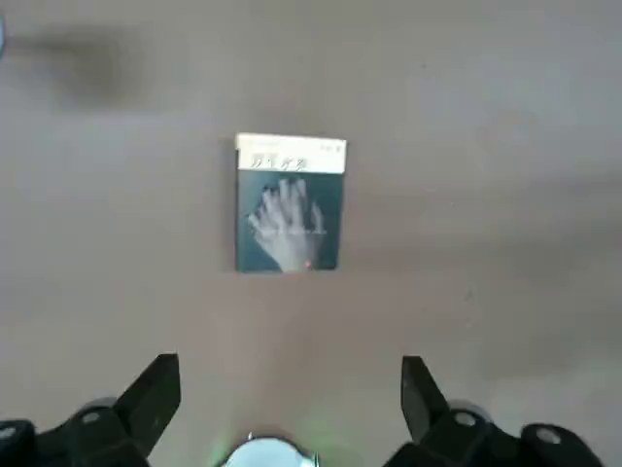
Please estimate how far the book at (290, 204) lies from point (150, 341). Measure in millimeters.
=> ~337 millimetres
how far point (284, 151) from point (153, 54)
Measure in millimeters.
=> They're about 234 millimetres apart.
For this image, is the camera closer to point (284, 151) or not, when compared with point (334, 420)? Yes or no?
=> Yes
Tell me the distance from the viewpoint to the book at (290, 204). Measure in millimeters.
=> Maybe 585 millimetres.
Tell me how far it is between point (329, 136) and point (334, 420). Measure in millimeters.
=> Roughly 518 millimetres in a straight line.
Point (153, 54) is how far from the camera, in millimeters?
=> 542 millimetres, roughly.
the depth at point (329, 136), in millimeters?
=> That's 595 millimetres.
